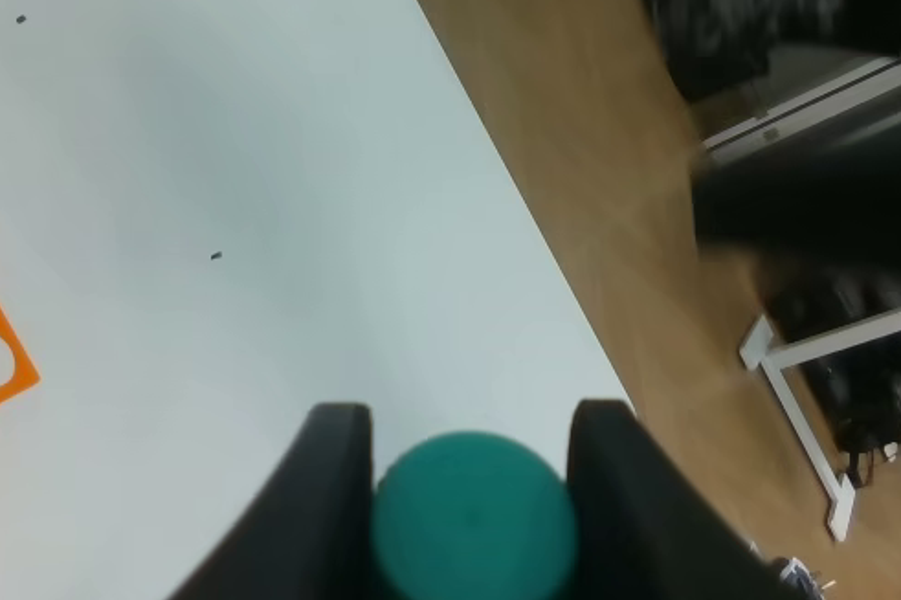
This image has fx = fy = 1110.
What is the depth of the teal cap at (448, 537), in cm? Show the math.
Actual size: about 1.9 cm
Endpoints: (371, 537), (575, 537)
Size in pixels = 575 - 371 = 204 px
Depth = focal length * actual size / size in pixels = 1110 * 1.9 / 204 = 10.3 cm
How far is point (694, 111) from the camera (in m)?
3.141
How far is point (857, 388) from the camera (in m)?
3.476
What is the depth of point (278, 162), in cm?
52.1
